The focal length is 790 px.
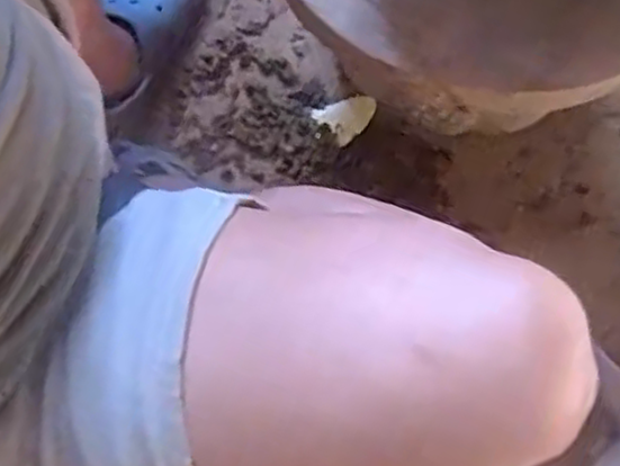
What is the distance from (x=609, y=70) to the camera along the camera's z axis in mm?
565

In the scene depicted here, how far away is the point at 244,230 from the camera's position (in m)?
0.46

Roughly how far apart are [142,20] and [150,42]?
0.02 meters

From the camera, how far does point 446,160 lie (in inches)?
31.57

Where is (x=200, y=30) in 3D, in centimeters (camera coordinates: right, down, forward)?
(-12.0, -22.4, 85.1)

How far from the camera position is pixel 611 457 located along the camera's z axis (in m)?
0.69

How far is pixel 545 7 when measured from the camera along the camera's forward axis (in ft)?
1.93

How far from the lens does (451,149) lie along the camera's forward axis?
0.80 meters

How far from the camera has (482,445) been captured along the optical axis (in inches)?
14.19

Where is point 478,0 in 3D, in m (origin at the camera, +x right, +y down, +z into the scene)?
(0.133, -0.183, 0.595)

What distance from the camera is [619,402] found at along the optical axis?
2.287 ft

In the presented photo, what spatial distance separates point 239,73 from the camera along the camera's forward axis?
0.85m

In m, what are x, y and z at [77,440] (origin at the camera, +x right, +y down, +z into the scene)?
(-0.115, 0.100, 0.416)

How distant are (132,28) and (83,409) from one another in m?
0.46
